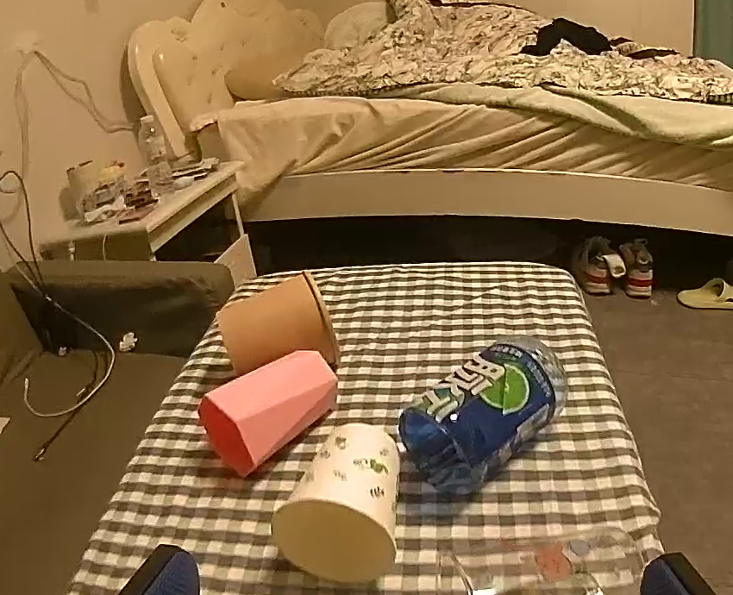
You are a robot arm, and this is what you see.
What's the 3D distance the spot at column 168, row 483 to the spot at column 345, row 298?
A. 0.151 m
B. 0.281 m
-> B
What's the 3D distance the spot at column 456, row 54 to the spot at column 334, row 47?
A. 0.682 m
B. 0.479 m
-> B
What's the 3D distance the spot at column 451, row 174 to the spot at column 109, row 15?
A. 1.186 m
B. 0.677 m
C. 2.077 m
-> A
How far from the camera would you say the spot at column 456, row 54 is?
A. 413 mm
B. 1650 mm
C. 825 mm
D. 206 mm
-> B
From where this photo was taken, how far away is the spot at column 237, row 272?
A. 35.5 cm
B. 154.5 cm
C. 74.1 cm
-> B
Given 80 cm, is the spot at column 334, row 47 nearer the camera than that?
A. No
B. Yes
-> A
